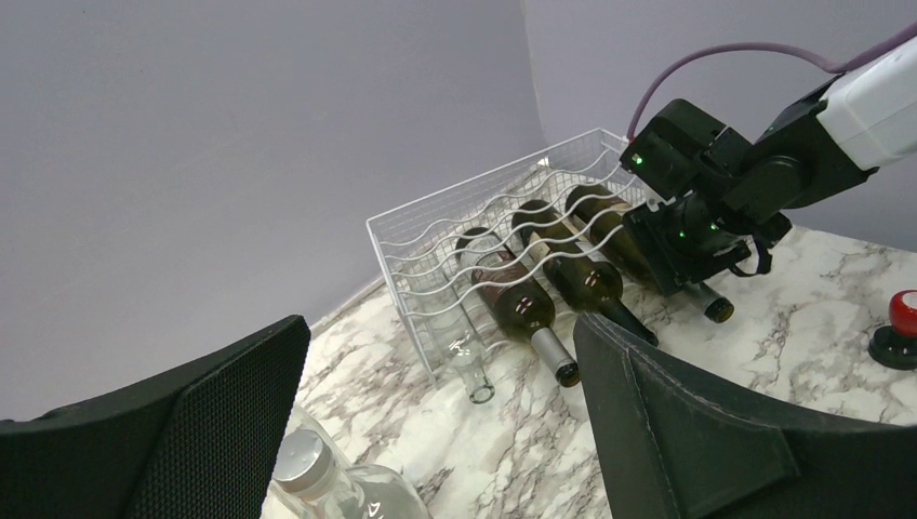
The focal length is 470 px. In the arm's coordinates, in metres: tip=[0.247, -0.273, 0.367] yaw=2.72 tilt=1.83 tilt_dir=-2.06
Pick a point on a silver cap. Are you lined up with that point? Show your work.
Silver cap: pixel (304, 465)
Where the gripper would land if lowered vertically: below the image
Offset right in the image ≈ -0.112 m
Offset up in the image ≈ 0.040 m
Image right, in the arm's axes = (cos(yaw), sin(yaw)) = (cos(2.72), sin(2.72)) = (-0.912, 0.409)
Image up, in the arm's axes = (-sin(yaw), cos(yaw)) = (-0.409, -0.912)
Move = offset right * image right + offset up * image up = -0.112 * (-0.912, 0.409) + 0.040 * (-0.409, -0.912) = (0.086, -0.082) m
New position = tip + move = (0.247, -0.273) + (0.086, -0.082) = (0.333, -0.355) m
Distance to move = sqrt(0.086^2 + (-0.082)^2) = 0.119 m
Lined up (within 0.02 m)? 0.119 >= 0.02, so no
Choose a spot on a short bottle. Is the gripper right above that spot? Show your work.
Short bottle: pixel (364, 491)
Where the gripper would land if lowered vertically: below the image
Offset right in the image ≈ -0.105 m
Offset up in the image ≈ 0.060 m
Image right, in the arm's axes = (cos(yaw), sin(yaw)) = (cos(2.72), sin(2.72)) = (-0.912, 0.409)
Image up, in the arm's axes = (-sin(yaw), cos(yaw)) = (-0.409, -0.912)
Move = offset right * image right + offset up * image up = -0.105 * (-0.912, 0.409) + 0.060 * (-0.409, -0.912) = (0.071, -0.098) m
New position = tip + move = (0.247, -0.273) + (0.071, -0.098) = (0.318, -0.371) m
Distance to move = sqrt(0.071^2 + (-0.098)^2) = 0.121 m
Lined up (within 0.02 m)? 0.121 >= 0.02, so no
